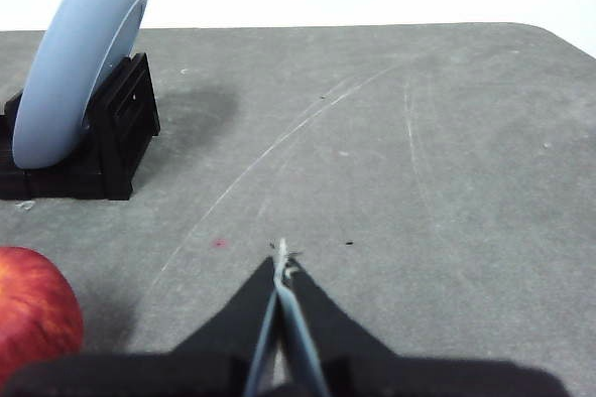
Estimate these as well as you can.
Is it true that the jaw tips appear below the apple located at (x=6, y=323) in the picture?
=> no
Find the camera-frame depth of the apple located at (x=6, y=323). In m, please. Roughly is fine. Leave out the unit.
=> 0.19
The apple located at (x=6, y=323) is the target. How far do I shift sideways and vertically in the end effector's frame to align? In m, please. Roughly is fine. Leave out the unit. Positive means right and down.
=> [-0.11, 0.05]
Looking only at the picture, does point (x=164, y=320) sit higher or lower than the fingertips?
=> lower
